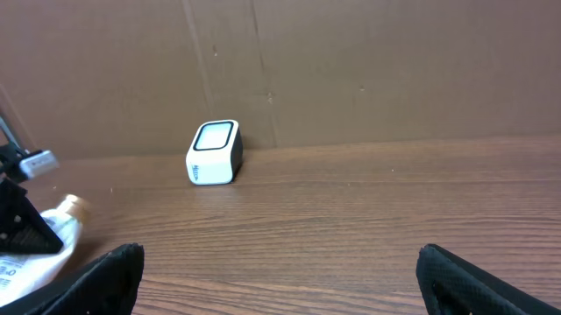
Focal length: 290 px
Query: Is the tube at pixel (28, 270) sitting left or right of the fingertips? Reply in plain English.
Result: With respect to the fingers, the tube at pixel (28, 270) is located on the left.
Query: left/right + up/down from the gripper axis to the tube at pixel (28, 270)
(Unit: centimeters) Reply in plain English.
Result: The alignment correction needed for the tube at pixel (28, 270) in the gripper's own frame is 29 centimeters to the left and 19 centimeters down.
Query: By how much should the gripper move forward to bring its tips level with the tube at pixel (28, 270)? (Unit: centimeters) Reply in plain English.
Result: For the fingertips to be even with the tube at pixel (28, 270), the arm must advance 17 centimeters.
